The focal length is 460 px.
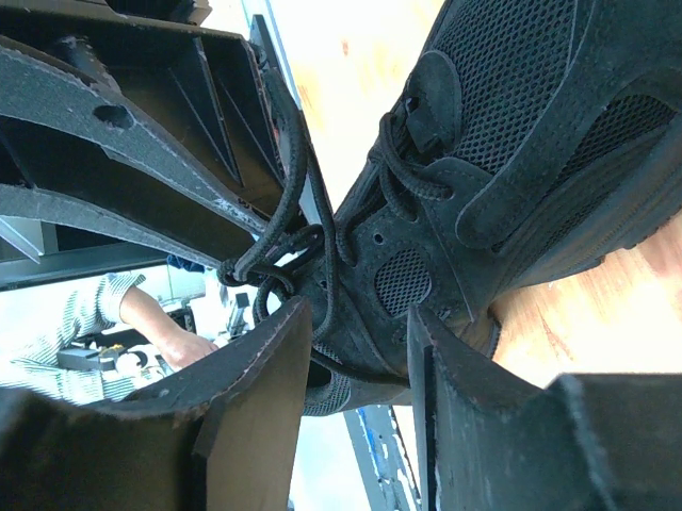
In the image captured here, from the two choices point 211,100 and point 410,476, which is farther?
point 410,476

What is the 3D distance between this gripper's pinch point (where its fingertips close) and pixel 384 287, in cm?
1.6

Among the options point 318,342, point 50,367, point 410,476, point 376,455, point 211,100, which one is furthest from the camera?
point 50,367

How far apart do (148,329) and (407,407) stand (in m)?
0.813

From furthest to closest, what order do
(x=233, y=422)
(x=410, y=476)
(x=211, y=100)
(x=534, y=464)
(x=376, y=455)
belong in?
(x=376, y=455)
(x=410, y=476)
(x=211, y=100)
(x=233, y=422)
(x=534, y=464)

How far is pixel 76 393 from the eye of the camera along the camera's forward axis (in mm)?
1012

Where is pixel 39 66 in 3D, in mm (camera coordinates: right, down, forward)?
(-66, -41, 104)

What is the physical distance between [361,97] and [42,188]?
0.780ft

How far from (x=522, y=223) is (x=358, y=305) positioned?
0.066 m

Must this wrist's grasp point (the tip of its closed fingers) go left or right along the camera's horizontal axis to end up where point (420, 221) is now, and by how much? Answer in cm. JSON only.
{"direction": "right", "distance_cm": 1.9}

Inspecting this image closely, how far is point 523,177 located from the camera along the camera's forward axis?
0.119m

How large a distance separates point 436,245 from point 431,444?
0.228ft

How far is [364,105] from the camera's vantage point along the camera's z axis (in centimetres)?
33.1

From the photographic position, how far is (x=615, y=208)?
5.03 inches

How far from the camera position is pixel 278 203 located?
0.170 meters

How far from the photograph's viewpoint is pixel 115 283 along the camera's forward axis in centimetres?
106.5

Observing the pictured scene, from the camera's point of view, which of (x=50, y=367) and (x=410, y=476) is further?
(x=50, y=367)

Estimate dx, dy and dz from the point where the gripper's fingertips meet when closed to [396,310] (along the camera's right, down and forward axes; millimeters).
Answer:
(15, 3, 15)

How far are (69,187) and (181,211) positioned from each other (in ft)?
0.120

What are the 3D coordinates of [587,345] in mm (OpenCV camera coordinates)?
(102, 37, 181)

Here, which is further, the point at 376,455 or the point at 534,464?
the point at 376,455

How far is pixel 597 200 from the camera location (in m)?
0.127

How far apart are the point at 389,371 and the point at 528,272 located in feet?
0.234

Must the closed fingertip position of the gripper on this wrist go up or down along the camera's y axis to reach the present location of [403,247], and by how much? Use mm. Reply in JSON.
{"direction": "up", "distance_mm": 20}

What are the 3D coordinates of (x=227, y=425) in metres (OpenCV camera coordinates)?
(-0.017, 0.025, 0.069)

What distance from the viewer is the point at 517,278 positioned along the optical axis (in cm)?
15.7

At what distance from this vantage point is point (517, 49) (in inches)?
4.22
